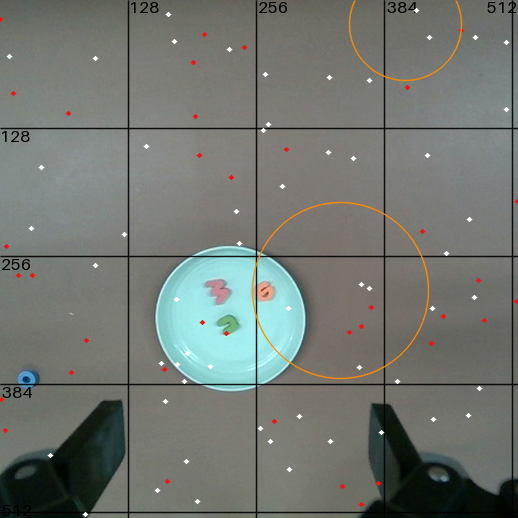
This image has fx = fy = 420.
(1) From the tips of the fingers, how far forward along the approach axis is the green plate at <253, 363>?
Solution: About 16.0in
